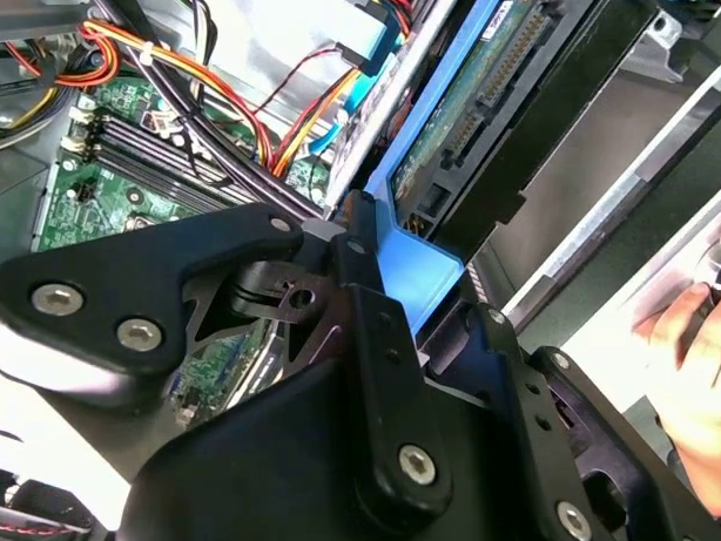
Q: distance from camera to the disk seen at (492, 95)? Say it as you would aloud.
A: Fourteen centimetres.
Q: If I'm looking through this camera, how far away is point (177, 265)? Say it as you would aloud.
A: Eight centimetres.
Q: Work out how far point (462, 247) is from the camera's viewpoint. Say it as you would aloud.
A: Fifteen centimetres.
